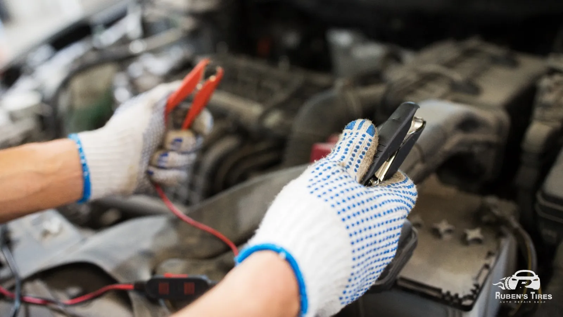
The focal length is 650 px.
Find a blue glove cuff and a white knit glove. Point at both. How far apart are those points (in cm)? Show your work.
Blue glove cuff: pixel (289, 260), depth ~ 51.8 cm
White knit glove: pixel (138, 147), depth ~ 83.5 cm
Difference in the image plane ~ 21.2 cm
Depth difference = 83.5 - 51.8 = 31.7 cm
Distance = sqrt(difference in the image plane**2 + depth difference**2) = sqrt(21.2**2 + 31.7**2) = 38.1 cm
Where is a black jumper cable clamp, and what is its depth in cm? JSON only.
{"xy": [385, 168], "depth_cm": 60.9}
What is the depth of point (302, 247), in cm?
52.3
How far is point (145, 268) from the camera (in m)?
0.77
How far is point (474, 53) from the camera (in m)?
1.14
